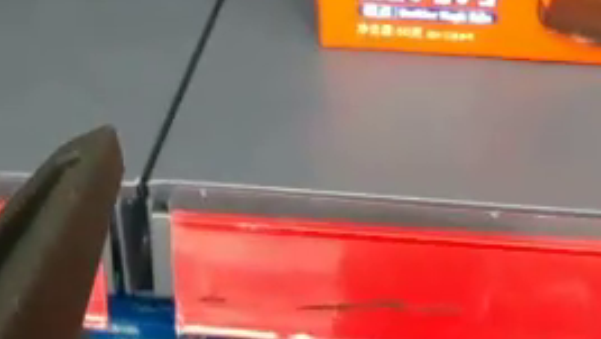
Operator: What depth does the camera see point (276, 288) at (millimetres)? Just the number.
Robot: 233
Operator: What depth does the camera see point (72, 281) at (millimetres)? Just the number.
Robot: 103
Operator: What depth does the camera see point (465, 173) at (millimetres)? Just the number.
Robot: 230
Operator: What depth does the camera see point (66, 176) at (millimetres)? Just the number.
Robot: 108
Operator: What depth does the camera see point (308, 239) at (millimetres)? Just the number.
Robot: 225
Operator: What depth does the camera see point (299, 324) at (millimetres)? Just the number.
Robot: 236
